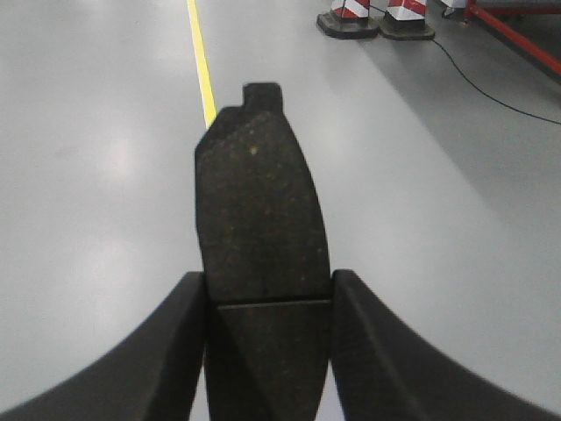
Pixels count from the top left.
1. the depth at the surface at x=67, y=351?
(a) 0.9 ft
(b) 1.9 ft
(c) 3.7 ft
c
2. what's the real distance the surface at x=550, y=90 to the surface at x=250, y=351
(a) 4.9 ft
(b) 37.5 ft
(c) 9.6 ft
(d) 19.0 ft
c
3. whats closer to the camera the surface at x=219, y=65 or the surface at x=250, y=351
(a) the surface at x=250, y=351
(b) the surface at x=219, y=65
a
